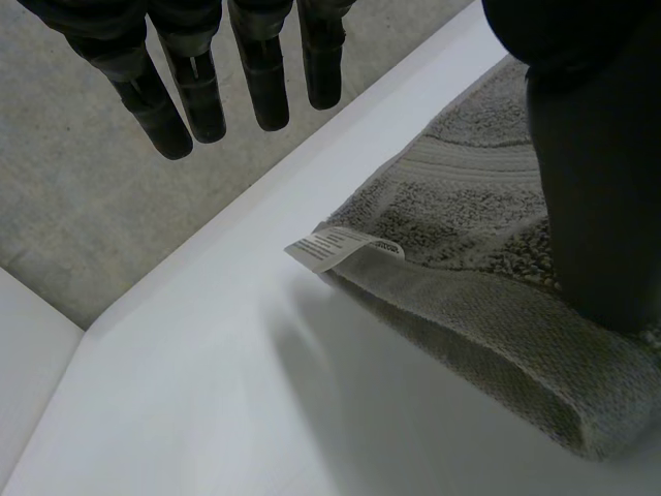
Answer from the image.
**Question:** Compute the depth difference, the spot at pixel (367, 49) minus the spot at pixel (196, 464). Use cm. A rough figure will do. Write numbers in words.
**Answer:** Forty-seven centimetres.

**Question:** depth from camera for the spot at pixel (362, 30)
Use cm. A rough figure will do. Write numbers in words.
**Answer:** Sixty-four centimetres.

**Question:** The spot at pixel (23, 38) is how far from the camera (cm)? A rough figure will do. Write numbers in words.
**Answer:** Fifty-one centimetres.

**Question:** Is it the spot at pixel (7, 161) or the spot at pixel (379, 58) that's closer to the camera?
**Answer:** The spot at pixel (7, 161).

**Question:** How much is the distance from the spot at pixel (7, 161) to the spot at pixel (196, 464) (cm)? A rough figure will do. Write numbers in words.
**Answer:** Fifty-six centimetres.

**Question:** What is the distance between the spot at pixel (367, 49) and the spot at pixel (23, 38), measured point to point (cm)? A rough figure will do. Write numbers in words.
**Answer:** Forty-seven centimetres.

